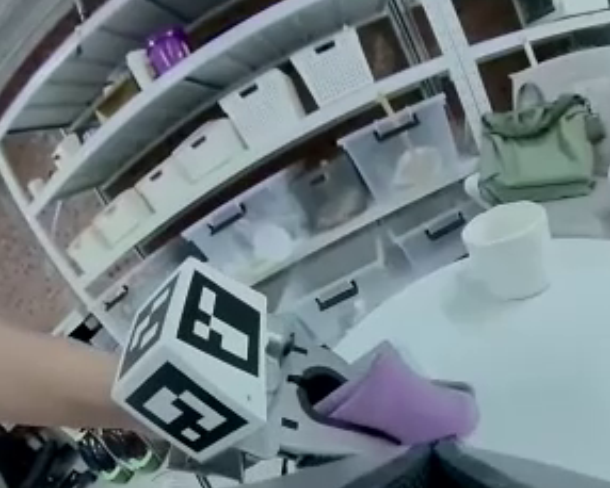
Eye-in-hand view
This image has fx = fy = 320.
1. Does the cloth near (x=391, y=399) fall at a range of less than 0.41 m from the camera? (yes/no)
Yes.
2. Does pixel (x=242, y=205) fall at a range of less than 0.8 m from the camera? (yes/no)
No.
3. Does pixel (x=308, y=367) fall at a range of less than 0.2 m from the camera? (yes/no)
No.
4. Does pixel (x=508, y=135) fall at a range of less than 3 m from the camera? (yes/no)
Yes.
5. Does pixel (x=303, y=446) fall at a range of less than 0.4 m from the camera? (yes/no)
Yes.
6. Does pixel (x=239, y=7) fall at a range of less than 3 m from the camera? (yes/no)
Yes.
